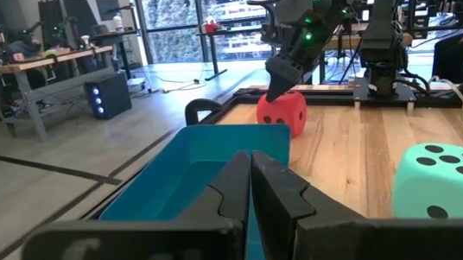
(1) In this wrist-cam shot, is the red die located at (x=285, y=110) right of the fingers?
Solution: yep
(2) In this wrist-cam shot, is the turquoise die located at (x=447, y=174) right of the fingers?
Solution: yep
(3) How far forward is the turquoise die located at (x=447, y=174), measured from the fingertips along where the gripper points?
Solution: about 13 centimeters
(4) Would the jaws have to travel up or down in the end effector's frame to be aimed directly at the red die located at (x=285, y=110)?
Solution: down
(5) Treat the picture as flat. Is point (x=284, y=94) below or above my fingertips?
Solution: above
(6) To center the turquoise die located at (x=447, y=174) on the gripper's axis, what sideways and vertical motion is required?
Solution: right: 20 centimeters, then down: 9 centimeters
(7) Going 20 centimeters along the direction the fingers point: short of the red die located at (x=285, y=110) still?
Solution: yep
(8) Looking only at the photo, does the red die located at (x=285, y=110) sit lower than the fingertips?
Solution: nope
